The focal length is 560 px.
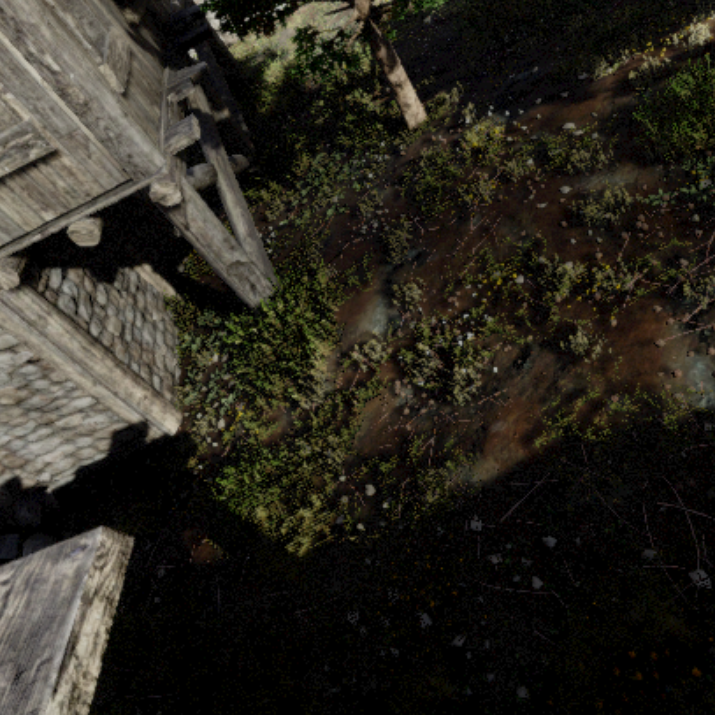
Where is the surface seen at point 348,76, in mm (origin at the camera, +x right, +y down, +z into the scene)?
(-157, -5421, 10241)

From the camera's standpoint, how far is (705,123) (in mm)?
5351

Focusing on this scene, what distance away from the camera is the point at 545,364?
5.20 meters

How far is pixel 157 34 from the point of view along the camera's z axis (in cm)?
836

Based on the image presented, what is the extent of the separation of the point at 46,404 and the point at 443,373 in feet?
16.8

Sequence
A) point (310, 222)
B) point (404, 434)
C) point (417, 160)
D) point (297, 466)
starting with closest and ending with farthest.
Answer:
point (404, 434) < point (297, 466) < point (417, 160) < point (310, 222)

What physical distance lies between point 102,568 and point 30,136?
5.13 m

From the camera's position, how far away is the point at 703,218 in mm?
5068

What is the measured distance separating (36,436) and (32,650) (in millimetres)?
7331

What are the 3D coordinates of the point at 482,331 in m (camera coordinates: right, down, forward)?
(1.33, -0.31, 5.91)

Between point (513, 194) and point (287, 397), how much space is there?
374 cm

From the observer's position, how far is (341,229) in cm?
849

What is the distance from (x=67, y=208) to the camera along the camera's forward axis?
5.91 metres

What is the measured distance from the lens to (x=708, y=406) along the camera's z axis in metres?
4.21

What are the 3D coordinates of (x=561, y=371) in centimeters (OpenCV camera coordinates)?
(184, 10, 504)

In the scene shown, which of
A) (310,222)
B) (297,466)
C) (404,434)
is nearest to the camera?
(404,434)

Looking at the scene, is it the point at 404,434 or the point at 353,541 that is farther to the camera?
the point at 404,434

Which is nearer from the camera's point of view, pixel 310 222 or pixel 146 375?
pixel 146 375

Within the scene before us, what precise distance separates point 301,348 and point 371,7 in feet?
15.6

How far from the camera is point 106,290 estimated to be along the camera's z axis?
8.14 m

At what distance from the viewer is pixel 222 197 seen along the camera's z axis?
322 inches

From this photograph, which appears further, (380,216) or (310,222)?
(310,222)

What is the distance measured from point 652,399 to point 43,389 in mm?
6846
